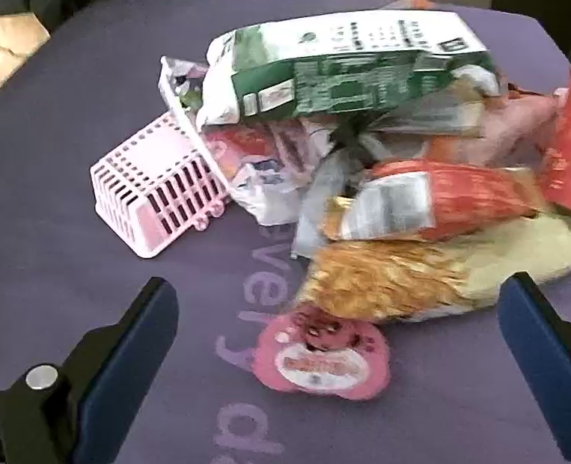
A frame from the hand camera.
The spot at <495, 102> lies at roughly 8.4in from the camera.
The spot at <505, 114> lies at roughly 8.4in from the camera.
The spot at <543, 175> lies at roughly 8.1in from the camera.
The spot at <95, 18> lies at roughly 17.1in from the camera.
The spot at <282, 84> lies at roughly 8.5in from the camera.
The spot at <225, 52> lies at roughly 8.8in from the camera.
